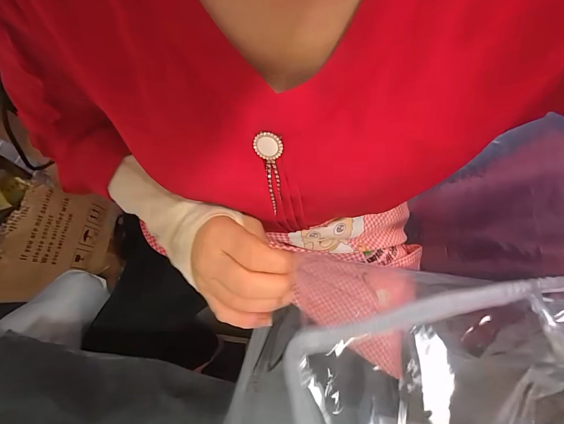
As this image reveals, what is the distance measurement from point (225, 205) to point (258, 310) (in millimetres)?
84

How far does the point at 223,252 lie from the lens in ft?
0.721

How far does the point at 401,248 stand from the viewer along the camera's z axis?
0.523m

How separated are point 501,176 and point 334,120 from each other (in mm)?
461

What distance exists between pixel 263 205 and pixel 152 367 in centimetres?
21.3

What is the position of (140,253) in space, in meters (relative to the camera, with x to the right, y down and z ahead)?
(-0.260, 0.077, 0.571)

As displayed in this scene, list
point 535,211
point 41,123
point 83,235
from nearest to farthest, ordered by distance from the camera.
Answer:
point 41,123 < point 535,211 < point 83,235

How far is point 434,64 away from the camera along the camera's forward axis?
165 millimetres

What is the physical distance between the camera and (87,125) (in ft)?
0.956

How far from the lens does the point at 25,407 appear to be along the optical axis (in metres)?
0.291

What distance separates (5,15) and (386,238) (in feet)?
1.538

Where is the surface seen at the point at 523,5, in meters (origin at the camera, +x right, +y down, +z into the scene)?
(0.115, -0.098, 0.148)

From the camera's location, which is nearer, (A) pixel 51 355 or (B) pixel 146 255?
(A) pixel 51 355

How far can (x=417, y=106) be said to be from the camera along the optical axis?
0.180 m

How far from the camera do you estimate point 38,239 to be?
26.48 inches

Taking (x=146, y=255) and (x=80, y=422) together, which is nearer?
(x=80, y=422)

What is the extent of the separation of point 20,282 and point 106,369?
504mm

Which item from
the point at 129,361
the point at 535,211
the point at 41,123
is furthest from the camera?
the point at 535,211

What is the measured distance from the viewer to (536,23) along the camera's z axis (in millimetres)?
151

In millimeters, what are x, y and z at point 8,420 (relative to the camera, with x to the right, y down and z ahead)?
(-253, 192, 287)

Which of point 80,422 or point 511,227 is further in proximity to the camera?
point 511,227

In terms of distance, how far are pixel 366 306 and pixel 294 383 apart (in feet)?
1.045

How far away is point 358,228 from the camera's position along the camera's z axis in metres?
0.416
